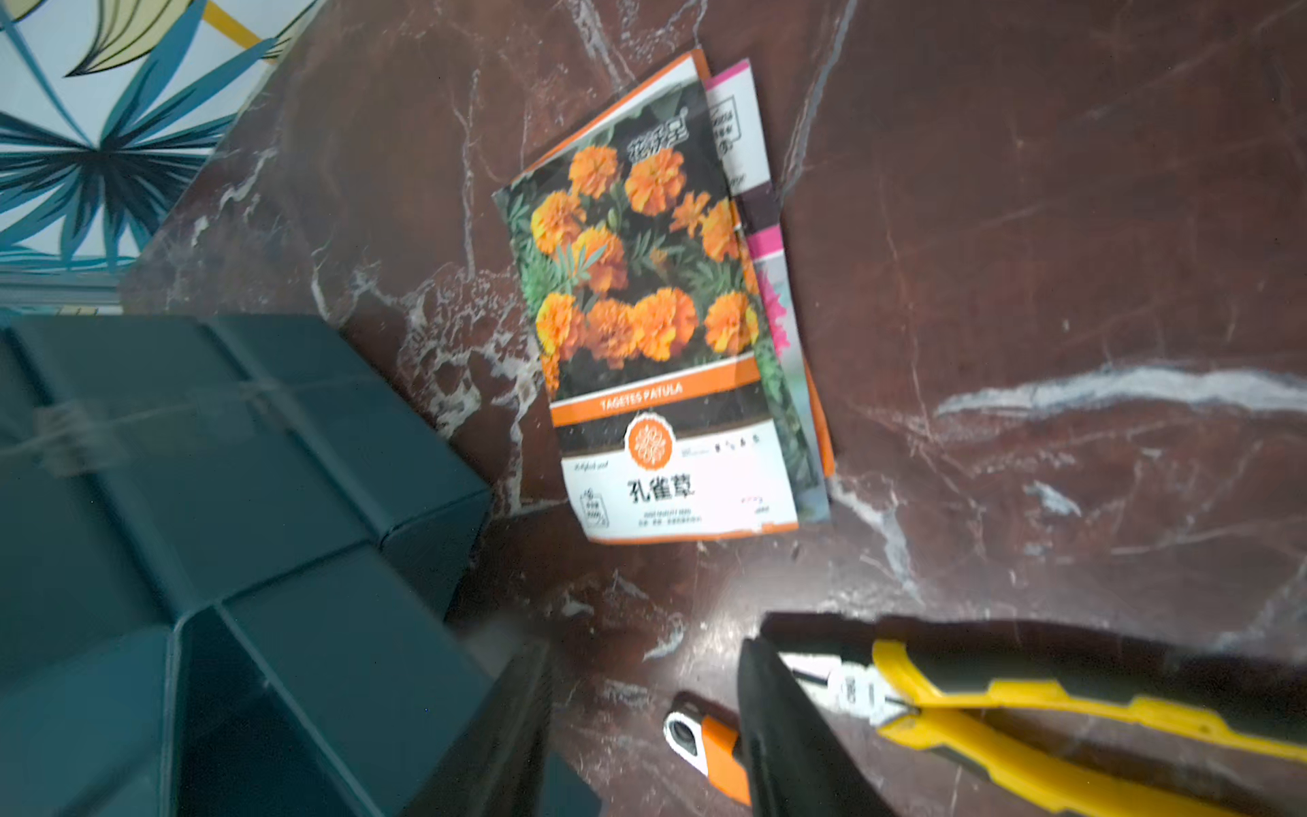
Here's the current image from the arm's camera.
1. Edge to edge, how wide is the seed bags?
125 millimeters
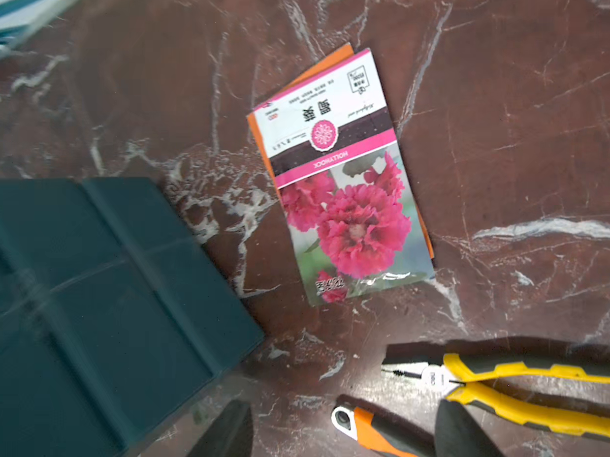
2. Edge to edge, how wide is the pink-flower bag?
113 millimeters
